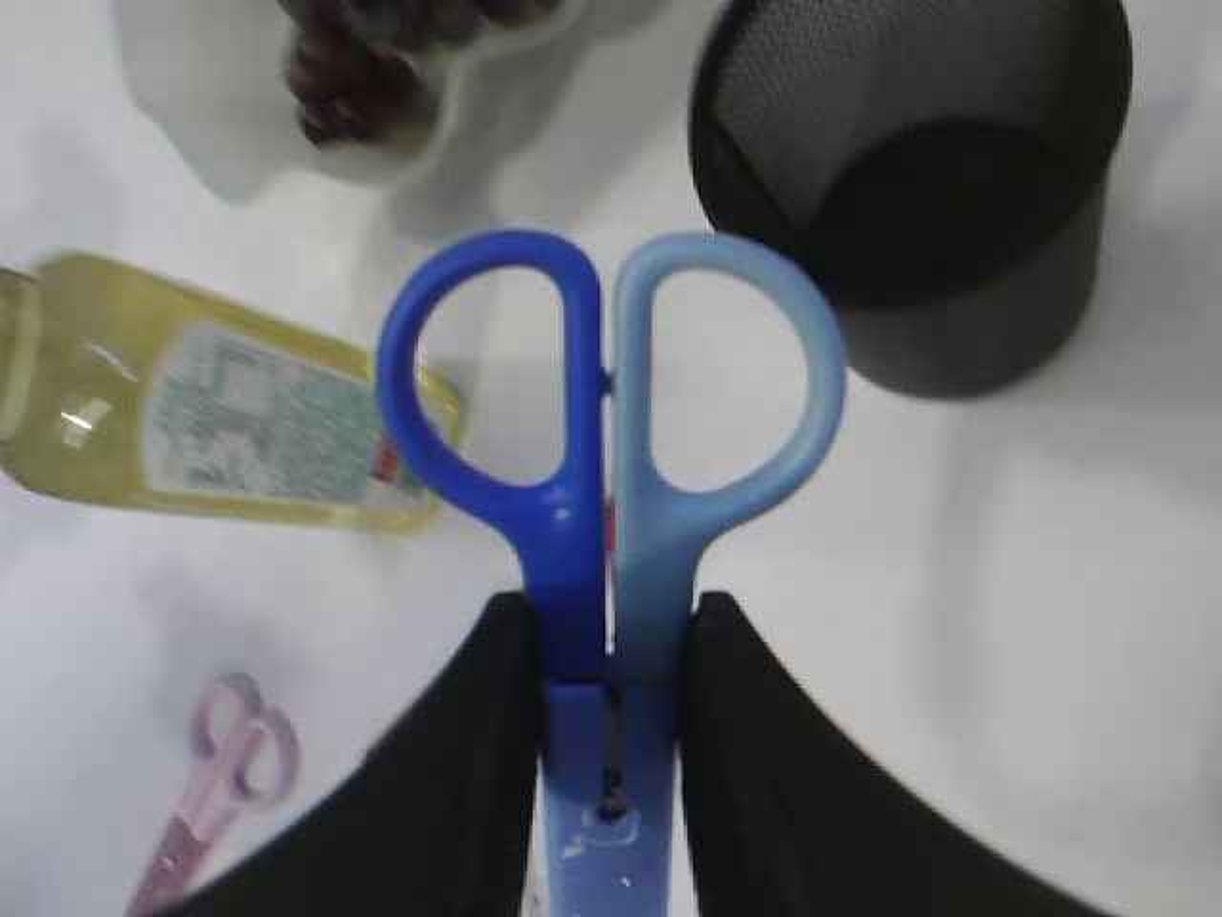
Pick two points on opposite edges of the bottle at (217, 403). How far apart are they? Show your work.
Real size ≈ 5.7 cm
Opposite edges: (207, 515), (227, 302)
Apparent size = √((227 - 207)² + (515 - 302)²) = 214 px
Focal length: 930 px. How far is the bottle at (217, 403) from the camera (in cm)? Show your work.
Depth = focal length · real size / apparent size = 930 · 5.7 / 214 = 24.8 cm
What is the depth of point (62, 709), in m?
0.414
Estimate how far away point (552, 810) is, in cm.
11.3
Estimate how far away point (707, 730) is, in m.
0.097
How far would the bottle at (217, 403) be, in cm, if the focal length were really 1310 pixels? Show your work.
Depth = focal length · real size / apparent size = 1310 · 5.7 / 214 = 34.9 cm
